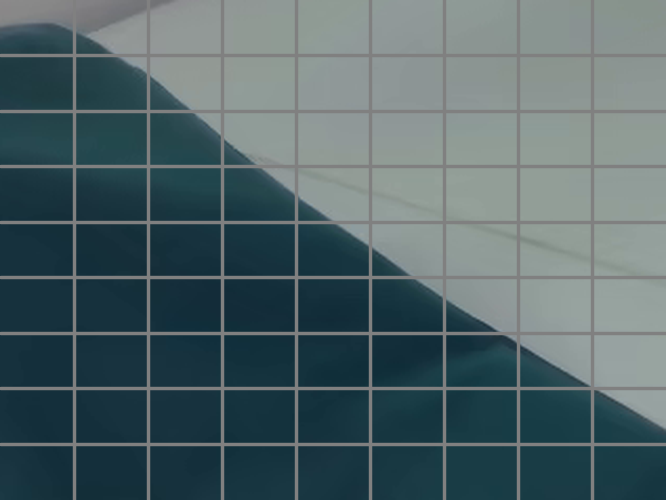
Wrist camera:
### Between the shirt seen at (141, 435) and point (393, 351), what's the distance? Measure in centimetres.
Around 7.9 cm

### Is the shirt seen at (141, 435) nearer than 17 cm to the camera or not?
No

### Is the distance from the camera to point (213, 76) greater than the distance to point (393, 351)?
Yes

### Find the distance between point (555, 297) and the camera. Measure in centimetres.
Around 43.3 cm

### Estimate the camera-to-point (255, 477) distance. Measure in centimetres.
Around 36.0 cm

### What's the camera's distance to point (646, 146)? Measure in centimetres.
Around 52.5 cm

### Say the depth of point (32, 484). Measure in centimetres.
Around 37.1 cm

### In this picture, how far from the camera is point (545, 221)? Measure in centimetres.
Around 48.1 cm

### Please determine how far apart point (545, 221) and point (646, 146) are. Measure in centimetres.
Around 7.4 cm

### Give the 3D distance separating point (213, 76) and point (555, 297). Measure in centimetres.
Around 31.3 cm

